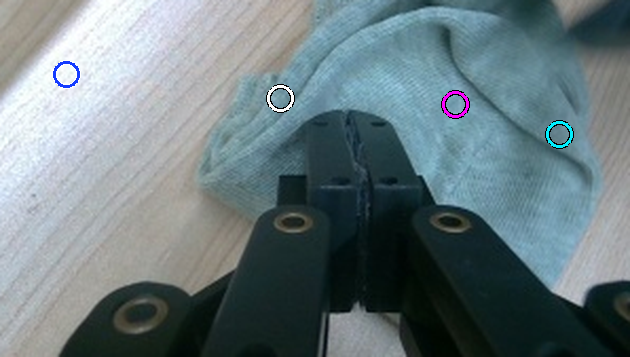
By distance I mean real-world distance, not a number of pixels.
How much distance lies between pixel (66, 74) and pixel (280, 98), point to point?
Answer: 5.2 centimeters
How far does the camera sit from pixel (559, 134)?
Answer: 11.2 centimeters
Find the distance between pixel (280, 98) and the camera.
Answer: 10.2 centimeters
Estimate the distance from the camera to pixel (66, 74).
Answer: 10.7 centimeters
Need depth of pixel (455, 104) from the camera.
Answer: 11.3 centimeters
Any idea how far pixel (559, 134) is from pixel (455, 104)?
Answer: 2.6 centimeters
